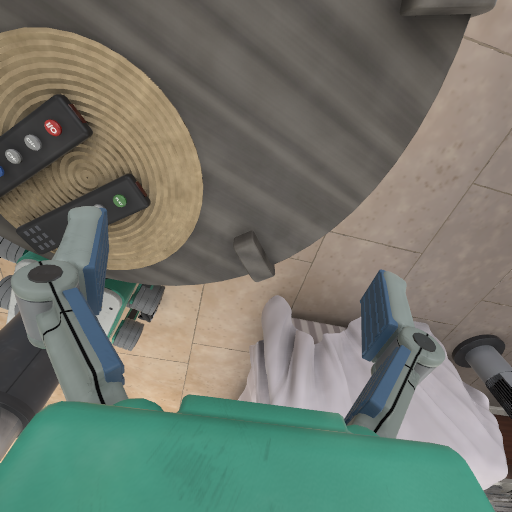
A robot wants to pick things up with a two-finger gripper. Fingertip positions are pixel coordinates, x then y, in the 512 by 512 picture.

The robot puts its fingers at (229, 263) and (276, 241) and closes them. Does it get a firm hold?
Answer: Yes

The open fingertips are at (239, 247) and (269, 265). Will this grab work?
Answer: No

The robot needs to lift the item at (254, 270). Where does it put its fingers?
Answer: [[238, 263], [271, 249]]

